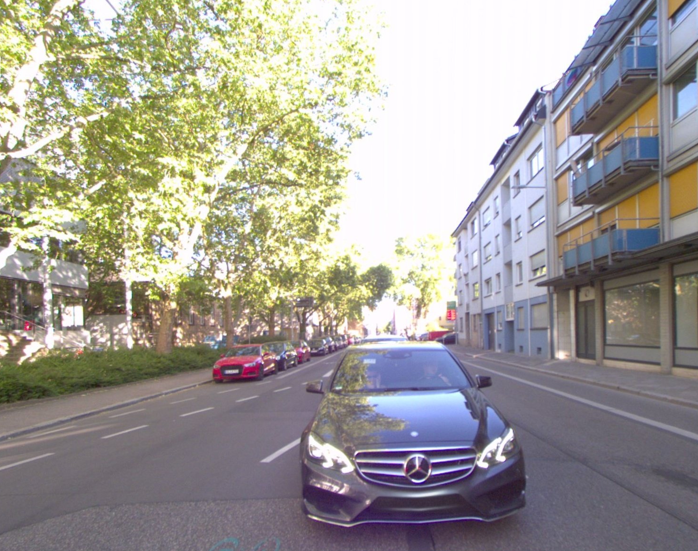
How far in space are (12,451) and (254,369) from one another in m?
8.88

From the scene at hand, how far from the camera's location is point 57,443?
301 inches

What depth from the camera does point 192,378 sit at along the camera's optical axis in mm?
18384

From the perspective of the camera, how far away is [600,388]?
11.7m

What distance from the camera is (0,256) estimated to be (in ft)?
38.1

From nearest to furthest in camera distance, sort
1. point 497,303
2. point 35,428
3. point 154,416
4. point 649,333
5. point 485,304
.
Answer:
1. point 35,428
2. point 154,416
3. point 649,333
4. point 497,303
5. point 485,304

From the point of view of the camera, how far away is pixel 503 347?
29.5m

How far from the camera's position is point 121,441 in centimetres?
746

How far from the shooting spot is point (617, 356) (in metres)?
15.0

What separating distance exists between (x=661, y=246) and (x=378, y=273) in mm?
42776

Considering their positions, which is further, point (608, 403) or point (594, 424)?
point (608, 403)

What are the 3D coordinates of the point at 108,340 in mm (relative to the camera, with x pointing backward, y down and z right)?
(-41976, 6450, -22567)

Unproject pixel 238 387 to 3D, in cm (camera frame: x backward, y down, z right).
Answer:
(-1540, 409, -392)

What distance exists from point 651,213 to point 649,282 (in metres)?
2.17

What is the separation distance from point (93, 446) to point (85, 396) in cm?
657

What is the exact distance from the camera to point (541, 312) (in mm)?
22685

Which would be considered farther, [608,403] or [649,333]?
[649,333]

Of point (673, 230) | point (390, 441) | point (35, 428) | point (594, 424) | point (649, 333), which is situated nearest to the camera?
point (390, 441)

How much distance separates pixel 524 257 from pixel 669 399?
17048 mm

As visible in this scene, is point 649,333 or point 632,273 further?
point 649,333

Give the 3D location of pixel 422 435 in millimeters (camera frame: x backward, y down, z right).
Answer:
(-3288, 1289, 608)

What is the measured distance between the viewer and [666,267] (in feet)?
41.1

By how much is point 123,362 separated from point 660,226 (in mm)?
18481
